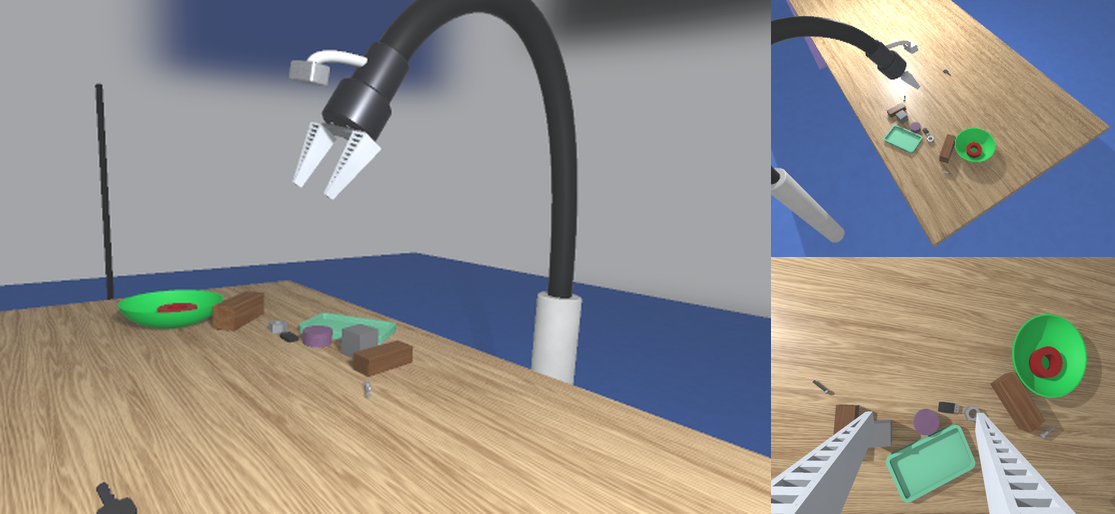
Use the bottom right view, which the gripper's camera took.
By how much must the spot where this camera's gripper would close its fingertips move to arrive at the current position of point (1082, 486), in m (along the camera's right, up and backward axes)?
(0.307, -0.191, -0.282)

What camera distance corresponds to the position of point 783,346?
31.7cm

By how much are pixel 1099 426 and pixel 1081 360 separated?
160 millimetres

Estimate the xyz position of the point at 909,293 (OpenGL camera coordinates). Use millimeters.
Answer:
(-61, 169, -359)

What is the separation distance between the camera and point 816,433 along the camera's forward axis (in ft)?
1.052

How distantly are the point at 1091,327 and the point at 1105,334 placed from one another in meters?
0.038

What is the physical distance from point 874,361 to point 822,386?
0.093m

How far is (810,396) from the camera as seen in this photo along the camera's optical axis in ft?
1.054

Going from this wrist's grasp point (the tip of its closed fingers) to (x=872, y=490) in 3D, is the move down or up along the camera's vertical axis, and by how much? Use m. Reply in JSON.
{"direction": "down", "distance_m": 0.156}

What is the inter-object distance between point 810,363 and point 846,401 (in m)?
0.084

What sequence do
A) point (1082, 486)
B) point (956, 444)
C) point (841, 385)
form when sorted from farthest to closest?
point (1082, 486)
point (956, 444)
point (841, 385)

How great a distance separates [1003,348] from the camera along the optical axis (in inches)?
15.34

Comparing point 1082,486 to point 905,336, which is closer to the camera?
point 905,336

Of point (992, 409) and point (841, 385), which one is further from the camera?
point (992, 409)

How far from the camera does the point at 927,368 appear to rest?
359mm

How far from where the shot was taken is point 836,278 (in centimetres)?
33.6

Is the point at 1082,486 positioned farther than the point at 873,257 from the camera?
Yes

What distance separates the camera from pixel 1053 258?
1.379 ft

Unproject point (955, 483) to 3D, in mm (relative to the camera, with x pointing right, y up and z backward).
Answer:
(23, -181, -361)

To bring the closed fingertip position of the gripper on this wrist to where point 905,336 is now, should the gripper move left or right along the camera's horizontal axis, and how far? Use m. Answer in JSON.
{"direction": "left", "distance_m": 0.056}

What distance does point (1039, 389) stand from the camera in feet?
1.243

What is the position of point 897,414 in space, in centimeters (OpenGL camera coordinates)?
(-8.1, -5.2, -34.6)

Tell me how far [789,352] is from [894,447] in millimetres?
233

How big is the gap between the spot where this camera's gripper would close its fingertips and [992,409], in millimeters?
274

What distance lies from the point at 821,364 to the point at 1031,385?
0.380 m

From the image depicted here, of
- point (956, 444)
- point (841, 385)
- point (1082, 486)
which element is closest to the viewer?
point (841, 385)

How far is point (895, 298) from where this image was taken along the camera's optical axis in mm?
353
